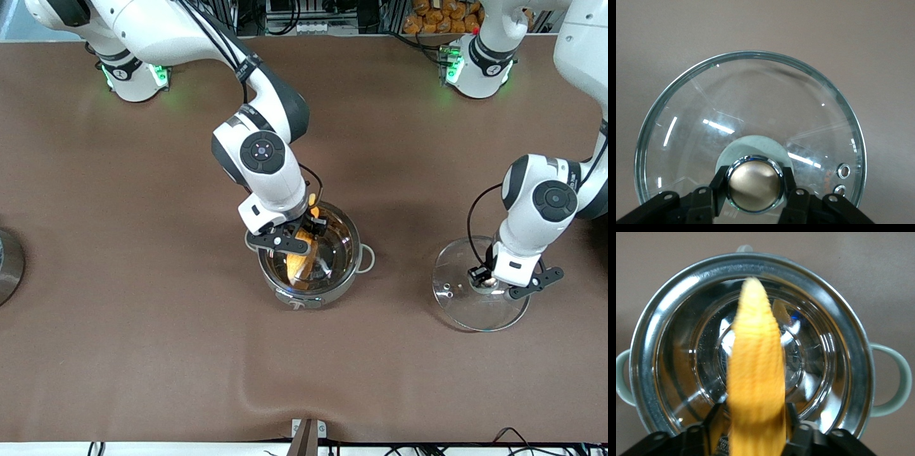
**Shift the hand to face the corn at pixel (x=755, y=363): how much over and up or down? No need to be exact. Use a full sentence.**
Aiming the tool tip at the corn at pixel (x=755, y=363) without moving forward requires 0.00 m right and 0.04 m up.

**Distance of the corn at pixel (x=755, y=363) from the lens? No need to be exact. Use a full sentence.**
The corn at pixel (x=755, y=363) is at a depth of 0.16 m.

